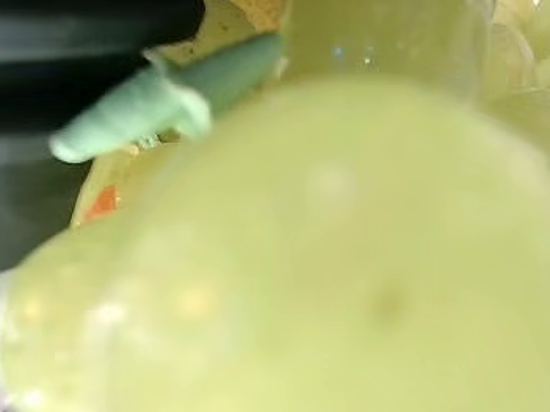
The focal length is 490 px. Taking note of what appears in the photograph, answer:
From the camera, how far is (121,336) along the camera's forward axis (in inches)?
2.24

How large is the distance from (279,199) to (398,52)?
0.028 m

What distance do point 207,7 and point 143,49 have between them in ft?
0.048

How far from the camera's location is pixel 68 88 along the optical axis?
0.161 ft

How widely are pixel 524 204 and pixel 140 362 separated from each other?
0.047 m

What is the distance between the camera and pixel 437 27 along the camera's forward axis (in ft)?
0.219

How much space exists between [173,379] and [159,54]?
3.5 centimetres

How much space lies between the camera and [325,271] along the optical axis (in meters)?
0.053

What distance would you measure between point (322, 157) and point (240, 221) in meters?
0.012

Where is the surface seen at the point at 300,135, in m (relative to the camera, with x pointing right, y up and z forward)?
(0.003, 0.008, 0.057)

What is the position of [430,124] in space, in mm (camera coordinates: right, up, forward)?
(19, 10, 60)

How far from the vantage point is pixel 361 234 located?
0.053 m

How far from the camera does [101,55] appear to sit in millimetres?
49

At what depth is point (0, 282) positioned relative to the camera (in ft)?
0.196

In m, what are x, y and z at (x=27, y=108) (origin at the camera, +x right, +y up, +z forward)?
(-0.022, 0.009, 0.048)

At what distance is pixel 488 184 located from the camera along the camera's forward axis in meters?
0.055

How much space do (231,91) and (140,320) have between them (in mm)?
27

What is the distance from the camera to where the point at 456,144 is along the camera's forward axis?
0.190 feet
